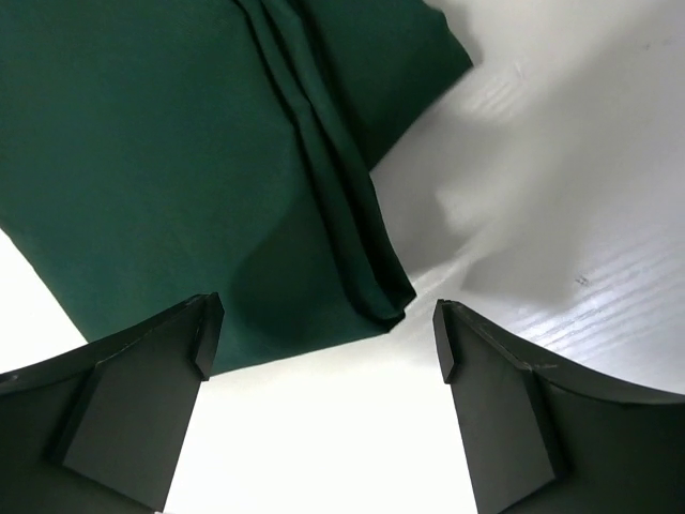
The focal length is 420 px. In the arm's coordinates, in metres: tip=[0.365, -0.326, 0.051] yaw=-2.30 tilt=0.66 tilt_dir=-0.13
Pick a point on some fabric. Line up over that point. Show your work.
Fabric: pixel (191, 144)
Where the gripper would land: (325, 307)
Offset right in the picture ≈ -0.067 m
Offset up in the picture ≈ 0.053 m
Picture right, in the arm's axes = (cos(yaw), sin(yaw)) = (cos(-2.30), sin(-2.30)) = (-0.666, -0.746)
Picture up, in the arm's axes = (-sin(yaw), cos(yaw)) = (0.746, -0.666)
Move = offset right × picture right + offset up × picture up = -0.067 × (-0.666, -0.746) + 0.053 × (0.746, -0.666) = (0.084, 0.015) m
Goal = tip + move = (0.365, -0.326) + (0.084, 0.015) = (0.449, -0.311) m
Length of the move = √(0.084² + 0.015²) = 0.085 m
Already lined up (within 0.02 m)? 0.085 ≥ 0.02, so no
